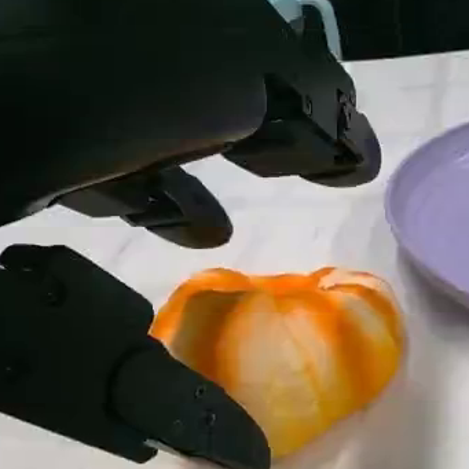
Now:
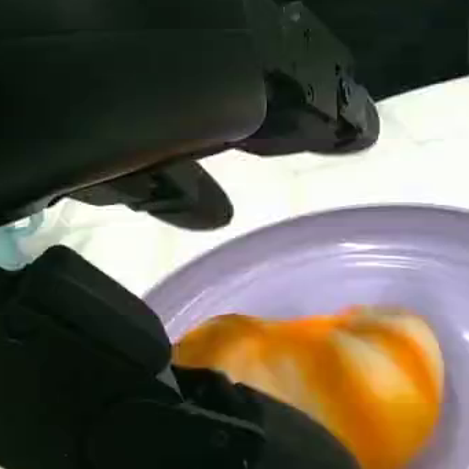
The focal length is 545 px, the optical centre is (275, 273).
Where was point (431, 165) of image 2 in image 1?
out of view
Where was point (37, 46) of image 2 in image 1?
on the gripper
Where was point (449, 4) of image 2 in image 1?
out of view
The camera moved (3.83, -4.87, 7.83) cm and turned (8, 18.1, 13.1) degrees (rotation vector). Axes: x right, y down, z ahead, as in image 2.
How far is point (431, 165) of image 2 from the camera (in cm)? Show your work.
Match in image 1: out of view, so can't triangulate
Depth ≈ 34.9 cm
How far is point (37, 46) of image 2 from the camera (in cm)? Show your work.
Match in image 1: it moves with the camera, so can't triangulate
Depth ≈ 5.9 cm
